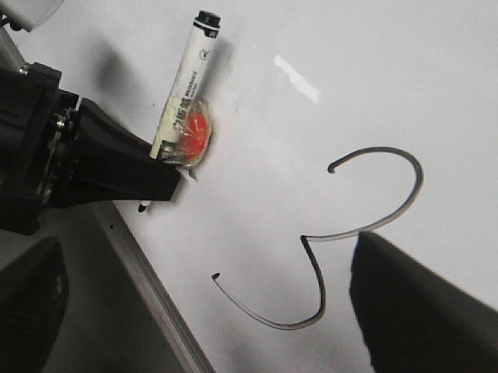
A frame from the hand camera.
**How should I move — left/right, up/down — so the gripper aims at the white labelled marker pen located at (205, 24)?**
0.2 cm to the left; 4.8 cm up

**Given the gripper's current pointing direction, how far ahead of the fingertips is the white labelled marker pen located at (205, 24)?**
16.1 cm

